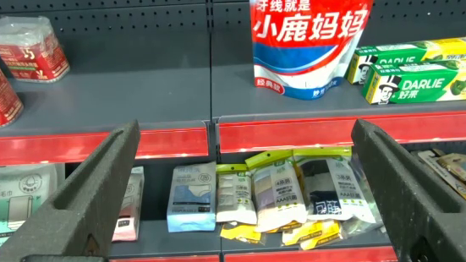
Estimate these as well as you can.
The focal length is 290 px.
Q1. Measure the width of the back tub from the image. (in millimeters) A rough figure will do.
A1. About 91mm.

Q2. What's farther from the viewpoint: the back tub or the blue-red pouch?
A2. The back tub.

